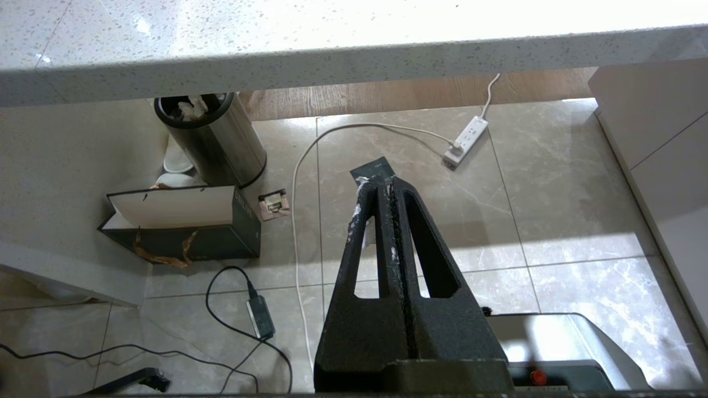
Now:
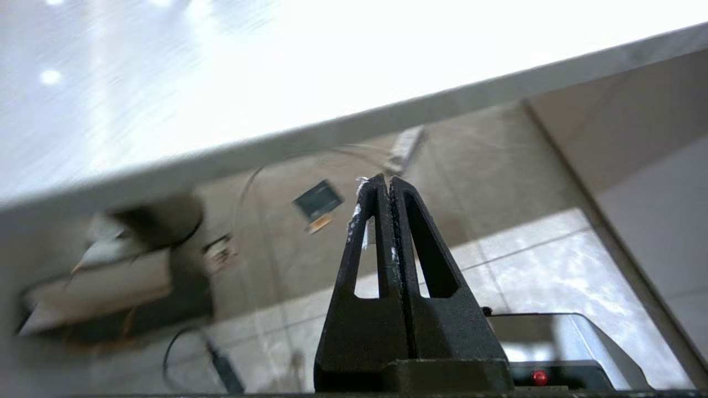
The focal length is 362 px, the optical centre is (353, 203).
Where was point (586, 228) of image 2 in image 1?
[640, 255]
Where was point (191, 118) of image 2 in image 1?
[337, 24]
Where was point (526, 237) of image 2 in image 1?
[574, 251]
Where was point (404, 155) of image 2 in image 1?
[463, 147]
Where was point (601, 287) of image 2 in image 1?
[644, 317]
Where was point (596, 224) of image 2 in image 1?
[650, 253]
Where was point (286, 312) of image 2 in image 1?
[325, 270]
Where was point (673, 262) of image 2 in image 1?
out of view
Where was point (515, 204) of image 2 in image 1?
[568, 217]
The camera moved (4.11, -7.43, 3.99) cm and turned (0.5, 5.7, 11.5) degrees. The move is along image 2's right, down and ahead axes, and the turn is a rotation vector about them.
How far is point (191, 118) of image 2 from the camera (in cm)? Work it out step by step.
In image 1: (337, 24)
Lens distortion: small
Without the rotation = (337, 24) rotated by (-0.5, -5.7, -11.5) degrees = (265, 36)
Disparity in y = 36 − 118 = -82 px
Pixels from centre = 36 − 203 = -167 px
Depth = (focal length × move down − pixels from centre × move ahead) ÷ disparity = (362 × (-7.43) − (-167) × 3.99) ÷ (-82) = (-2689.66 − (-666.33)) ÷ (-82) = -2023.33 ÷ (-82) = 24.7 cm
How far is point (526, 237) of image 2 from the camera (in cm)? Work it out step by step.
In image 1: (574, 251)
Lens distortion: small
Without the rotation = (574, 251) rotated by (-0.5, -5.7, -11.5) degrees = (533, 212)
Disparity in y = 212 − 237 = -25 px
Pixels from centre = 212 − 203 = 9 px
Depth = (focal length × move down − pixels from centre × move ahead) ÷ disparity = (362 × (-7.43) − 9 × 3.99) ÷ (-25) = (-2689.66 − 35.91) ÷ (-25) = -2725.57 ÷ (-25) = 109.0 cm
